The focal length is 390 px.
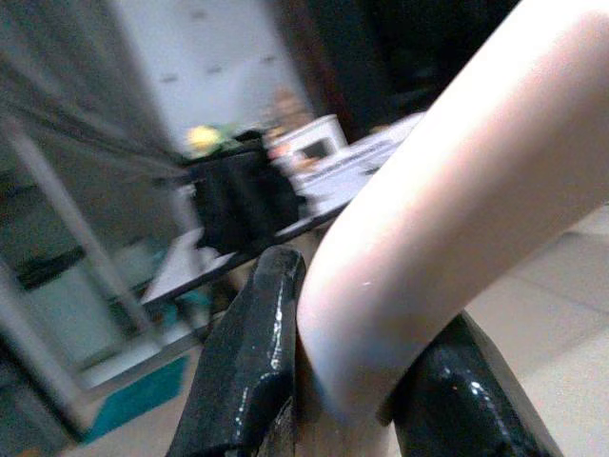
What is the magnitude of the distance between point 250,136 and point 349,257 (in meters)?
0.906

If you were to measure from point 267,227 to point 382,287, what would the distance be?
0.844 metres

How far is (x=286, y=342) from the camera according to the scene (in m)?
0.058

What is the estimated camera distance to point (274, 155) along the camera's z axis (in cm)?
92.9

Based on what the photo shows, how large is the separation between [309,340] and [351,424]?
0.019m

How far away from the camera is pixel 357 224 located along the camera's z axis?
0.061m

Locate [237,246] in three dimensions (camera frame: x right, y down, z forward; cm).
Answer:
(-16.7, 5.1, 96.4)

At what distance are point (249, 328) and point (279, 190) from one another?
0.875m

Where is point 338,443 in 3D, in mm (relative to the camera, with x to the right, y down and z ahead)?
(6, 40, 70)

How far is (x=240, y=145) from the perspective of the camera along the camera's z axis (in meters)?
0.880

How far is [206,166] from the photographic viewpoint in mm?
859

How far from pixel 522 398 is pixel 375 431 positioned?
28mm

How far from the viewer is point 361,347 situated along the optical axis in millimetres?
60

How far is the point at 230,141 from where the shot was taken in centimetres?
90.2

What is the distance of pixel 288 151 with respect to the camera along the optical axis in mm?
974

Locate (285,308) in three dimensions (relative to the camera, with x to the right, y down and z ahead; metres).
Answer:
(-0.003, 0.014, 0.063)

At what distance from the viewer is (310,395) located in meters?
0.065
